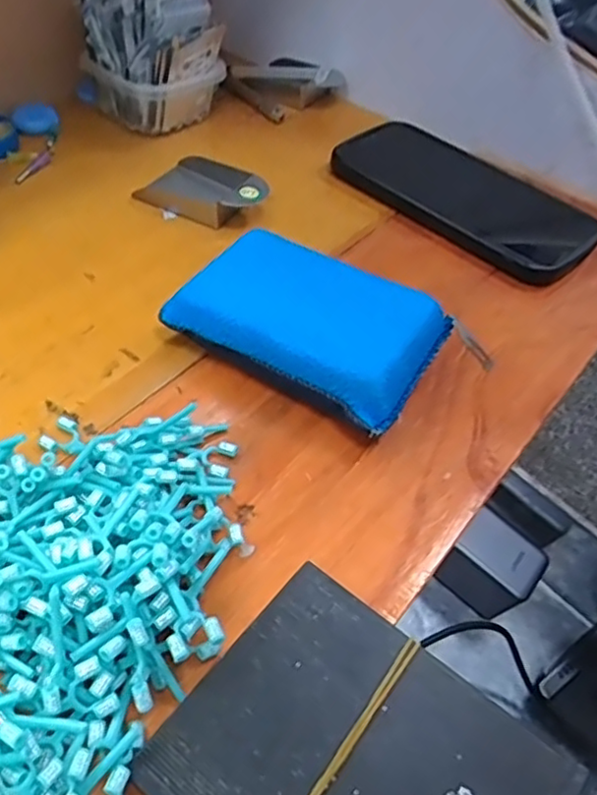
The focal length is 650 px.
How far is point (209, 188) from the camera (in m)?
0.382
